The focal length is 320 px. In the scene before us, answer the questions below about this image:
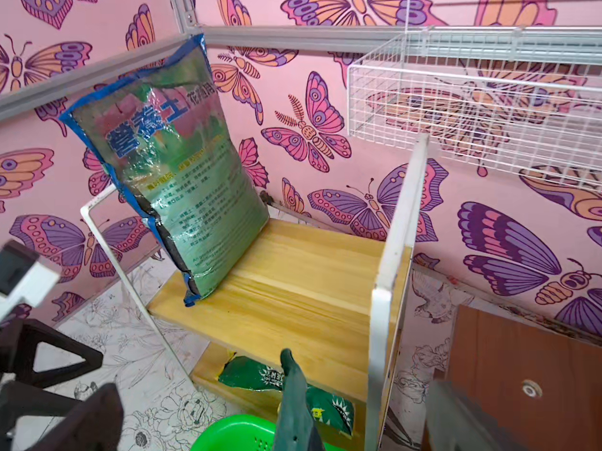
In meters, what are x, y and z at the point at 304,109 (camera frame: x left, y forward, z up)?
(-0.005, 0.682, 0.231)

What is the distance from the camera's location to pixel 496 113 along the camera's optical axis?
483mm

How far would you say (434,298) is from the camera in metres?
0.625

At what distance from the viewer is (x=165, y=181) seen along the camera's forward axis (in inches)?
12.70

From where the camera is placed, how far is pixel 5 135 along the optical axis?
52.5 centimetres

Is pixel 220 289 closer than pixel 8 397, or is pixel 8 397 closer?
pixel 8 397

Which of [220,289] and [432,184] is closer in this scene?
[220,289]

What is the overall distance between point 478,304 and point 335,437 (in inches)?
13.79

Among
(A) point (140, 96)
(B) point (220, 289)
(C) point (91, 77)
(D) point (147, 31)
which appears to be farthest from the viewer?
(D) point (147, 31)

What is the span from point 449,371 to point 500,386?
0.046m

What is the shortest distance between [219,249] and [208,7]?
22.36 inches

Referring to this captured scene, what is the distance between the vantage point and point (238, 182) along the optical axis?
0.396m

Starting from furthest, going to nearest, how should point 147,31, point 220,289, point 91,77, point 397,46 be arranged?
point 147,31 > point 91,77 > point 397,46 > point 220,289

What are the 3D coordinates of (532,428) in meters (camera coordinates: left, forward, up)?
(-0.211, 0.318, -0.174)

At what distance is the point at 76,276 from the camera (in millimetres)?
707

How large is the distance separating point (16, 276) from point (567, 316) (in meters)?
0.748

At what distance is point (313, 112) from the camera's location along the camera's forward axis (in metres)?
0.674

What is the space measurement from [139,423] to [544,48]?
0.727 meters

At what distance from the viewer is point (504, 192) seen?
1.752ft

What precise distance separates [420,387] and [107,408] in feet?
1.700

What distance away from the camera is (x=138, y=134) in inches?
11.95

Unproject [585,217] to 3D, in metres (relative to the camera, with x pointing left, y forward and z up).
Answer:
(-0.397, 0.488, 0.012)

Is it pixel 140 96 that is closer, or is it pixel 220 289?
pixel 140 96
